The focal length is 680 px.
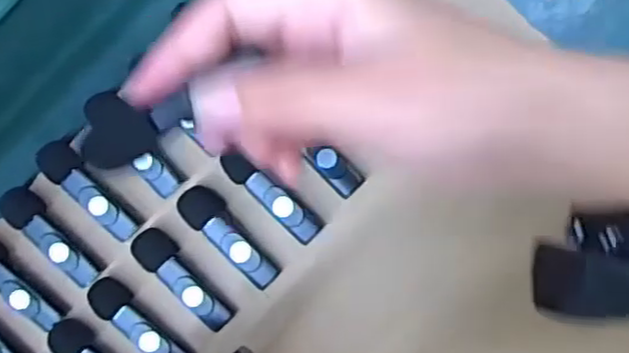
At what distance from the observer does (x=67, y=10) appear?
1.235 feet

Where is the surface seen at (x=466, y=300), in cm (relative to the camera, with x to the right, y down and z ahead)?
(8.1, 6.6, 36.2)

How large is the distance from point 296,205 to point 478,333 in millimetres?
118

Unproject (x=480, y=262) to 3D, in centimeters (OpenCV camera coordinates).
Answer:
(8.8, 4.5, 35.9)

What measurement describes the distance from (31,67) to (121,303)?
137 mm

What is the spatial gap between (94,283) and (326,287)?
0.399 feet

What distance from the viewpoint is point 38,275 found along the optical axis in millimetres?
375

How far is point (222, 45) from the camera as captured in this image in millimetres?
223

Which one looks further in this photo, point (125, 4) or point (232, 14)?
point (125, 4)

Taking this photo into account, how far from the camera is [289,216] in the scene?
1.162ft

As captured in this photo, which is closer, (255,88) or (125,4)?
(255,88)

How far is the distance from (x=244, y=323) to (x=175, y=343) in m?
0.038

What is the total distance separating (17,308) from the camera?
0.372m

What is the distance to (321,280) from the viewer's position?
0.368m

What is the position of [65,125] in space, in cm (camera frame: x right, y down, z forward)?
(-13.5, -2.8, 37.9)

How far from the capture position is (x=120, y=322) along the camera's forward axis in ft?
1.201

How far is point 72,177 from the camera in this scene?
364mm

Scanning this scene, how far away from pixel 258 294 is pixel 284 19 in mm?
184

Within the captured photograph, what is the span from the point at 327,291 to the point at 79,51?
186 mm

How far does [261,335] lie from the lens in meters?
0.367
